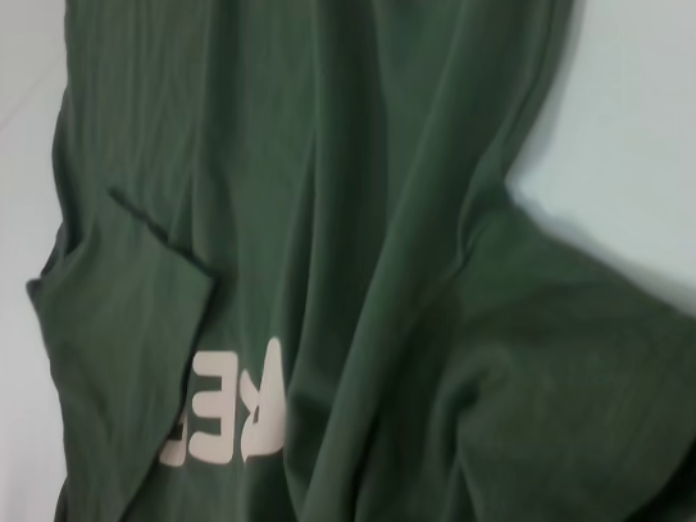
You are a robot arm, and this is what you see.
Tell me the distance between the camera and the surface at 624,309. 0.22 metres
Of the surface at 99,335 and the surface at 96,42, which one is farther from the camera? the surface at 96,42
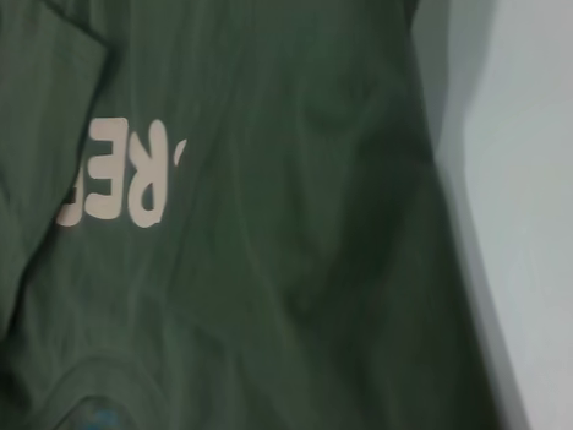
Tell me the distance between the camera and the surface at 403,422. 0.23 metres
Of the surface at 375,107 and the surface at 149,93, which one is farther from the camera? the surface at 149,93
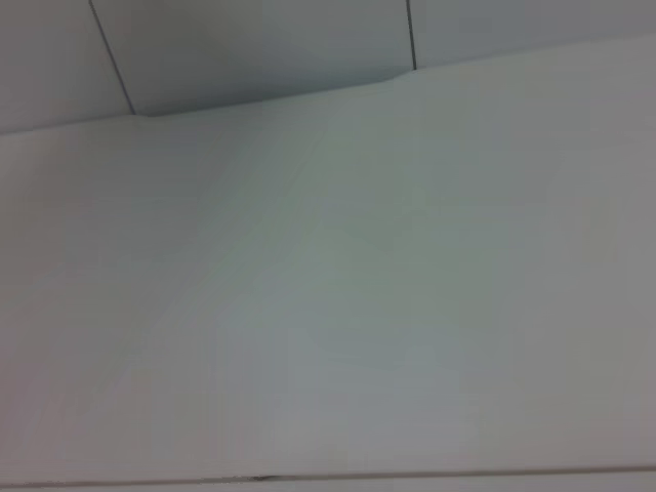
Tell me the distance between the camera and the surface at 401,399. 0.38 metres
Of the surface at 201,100 and the surface at 503,329, which one is farther from the camera? the surface at 201,100
